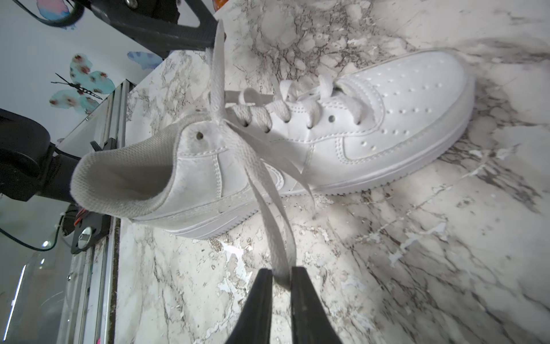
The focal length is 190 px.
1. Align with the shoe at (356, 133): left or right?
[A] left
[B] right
B
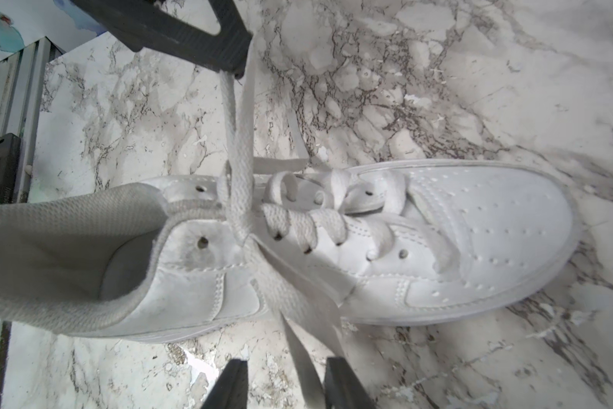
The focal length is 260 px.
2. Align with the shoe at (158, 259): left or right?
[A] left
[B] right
A
